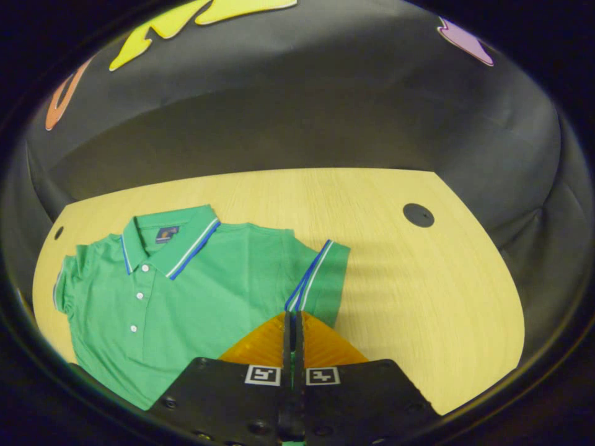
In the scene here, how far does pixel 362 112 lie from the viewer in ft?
0.812

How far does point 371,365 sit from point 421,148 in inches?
15.41

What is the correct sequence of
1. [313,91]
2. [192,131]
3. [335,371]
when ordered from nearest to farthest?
[335,371], [313,91], [192,131]

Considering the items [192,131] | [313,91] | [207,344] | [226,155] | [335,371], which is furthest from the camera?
[226,155]

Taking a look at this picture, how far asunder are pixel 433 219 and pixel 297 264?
22.5cm

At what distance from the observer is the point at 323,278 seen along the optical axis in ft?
0.645

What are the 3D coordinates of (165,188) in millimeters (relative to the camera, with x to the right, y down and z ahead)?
(-260, -79, 327)

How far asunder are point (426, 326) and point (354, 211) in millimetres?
195

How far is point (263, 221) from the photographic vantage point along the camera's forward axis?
264 millimetres

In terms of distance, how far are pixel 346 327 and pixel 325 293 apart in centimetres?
4.5

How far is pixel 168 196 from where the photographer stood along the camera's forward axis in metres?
0.310

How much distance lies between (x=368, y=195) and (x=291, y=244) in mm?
160

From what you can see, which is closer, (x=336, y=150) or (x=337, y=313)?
(x=337, y=313)

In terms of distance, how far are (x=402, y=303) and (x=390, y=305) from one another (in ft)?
0.048

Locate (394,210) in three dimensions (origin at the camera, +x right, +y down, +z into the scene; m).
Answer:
(0.145, -0.021, 0.275)

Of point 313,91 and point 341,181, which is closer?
point 313,91

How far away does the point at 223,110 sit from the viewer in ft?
0.762

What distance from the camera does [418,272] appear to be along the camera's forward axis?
0.198 meters

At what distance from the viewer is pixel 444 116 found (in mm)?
224

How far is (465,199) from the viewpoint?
0.369 meters

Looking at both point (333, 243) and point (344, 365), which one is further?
point (333, 243)

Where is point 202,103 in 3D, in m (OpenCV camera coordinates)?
(-0.134, -0.197, 0.214)

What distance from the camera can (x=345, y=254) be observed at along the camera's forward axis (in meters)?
0.221
